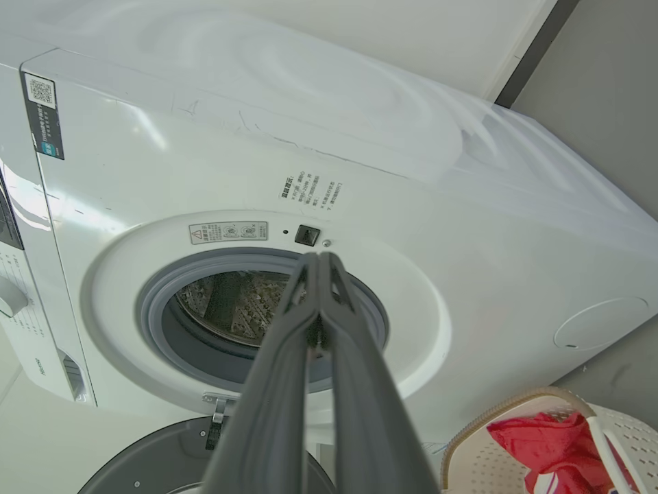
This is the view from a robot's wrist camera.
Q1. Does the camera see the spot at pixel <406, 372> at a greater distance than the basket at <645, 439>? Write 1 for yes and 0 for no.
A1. 1

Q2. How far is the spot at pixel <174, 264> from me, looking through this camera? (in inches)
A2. 14.7 inches.

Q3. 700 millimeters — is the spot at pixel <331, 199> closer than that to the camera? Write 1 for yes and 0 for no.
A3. 1

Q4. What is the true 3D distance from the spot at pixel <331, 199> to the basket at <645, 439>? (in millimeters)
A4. 444 millimeters.

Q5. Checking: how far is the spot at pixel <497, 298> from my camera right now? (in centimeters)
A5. 39.1 centimeters.

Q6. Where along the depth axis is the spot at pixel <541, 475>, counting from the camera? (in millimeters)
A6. 484 millimeters.

